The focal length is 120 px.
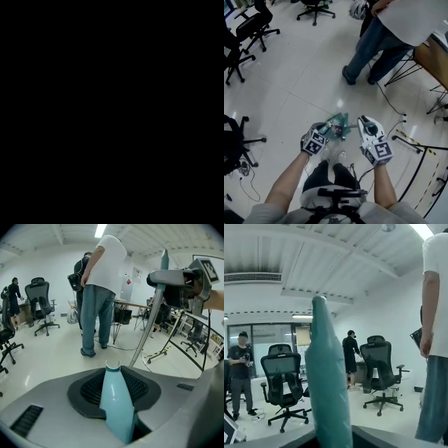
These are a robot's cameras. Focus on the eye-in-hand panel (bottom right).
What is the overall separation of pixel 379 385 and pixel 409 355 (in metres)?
1.30

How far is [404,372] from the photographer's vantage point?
2.09 metres

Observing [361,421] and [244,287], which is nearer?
[361,421]

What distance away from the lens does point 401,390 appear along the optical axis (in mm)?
1923

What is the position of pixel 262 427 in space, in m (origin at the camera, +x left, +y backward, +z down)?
(1.123, -1.235, 1.272)

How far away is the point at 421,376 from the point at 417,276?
2.13 metres

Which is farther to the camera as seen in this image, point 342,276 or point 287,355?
point 342,276

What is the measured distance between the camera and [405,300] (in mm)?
2499

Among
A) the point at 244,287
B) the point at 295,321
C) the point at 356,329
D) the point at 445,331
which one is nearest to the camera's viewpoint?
the point at 445,331

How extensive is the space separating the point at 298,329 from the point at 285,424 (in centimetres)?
406.1

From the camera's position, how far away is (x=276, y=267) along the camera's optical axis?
7.499 ft

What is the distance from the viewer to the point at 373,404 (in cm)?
181.8

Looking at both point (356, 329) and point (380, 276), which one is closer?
point (380, 276)

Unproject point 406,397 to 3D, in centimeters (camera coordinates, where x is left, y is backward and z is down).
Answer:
(-136.5, -182.5, 112.2)

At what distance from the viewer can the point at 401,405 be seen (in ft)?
4.75

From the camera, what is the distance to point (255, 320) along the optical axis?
159.14 inches

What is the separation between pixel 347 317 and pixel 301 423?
364.1 centimetres

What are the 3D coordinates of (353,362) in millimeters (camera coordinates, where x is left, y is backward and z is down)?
(-425, -2839, 647)

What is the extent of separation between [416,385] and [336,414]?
2794mm

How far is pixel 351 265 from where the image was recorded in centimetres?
253.1

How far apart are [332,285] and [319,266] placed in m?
0.84

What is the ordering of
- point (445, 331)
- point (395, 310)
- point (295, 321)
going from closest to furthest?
point (445, 331) < point (395, 310) < point (295, 321)

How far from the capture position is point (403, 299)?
8.299 ft
